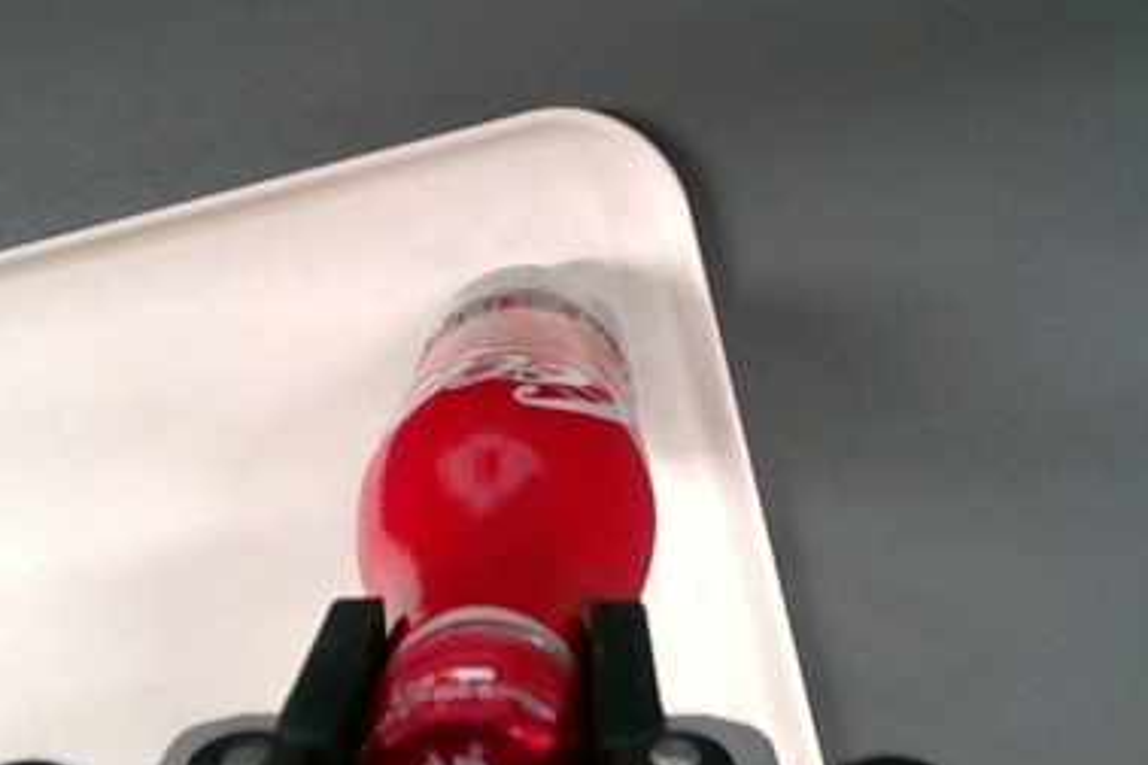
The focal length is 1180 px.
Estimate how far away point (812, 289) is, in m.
0.313
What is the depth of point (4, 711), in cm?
34.9
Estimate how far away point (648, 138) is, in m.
0.313
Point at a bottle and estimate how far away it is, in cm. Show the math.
Location: (508, 490)
Edge pixels: (374, 593), (635, 596)
Size in the image = sqrt((635 - 374)^2 + (596 - 593)^2) = 261 px
Real size ≈ 3.6 cm
Depth = focal length * real size / size in the image = 1180 * 3.6 / 261 = 16.3 cm
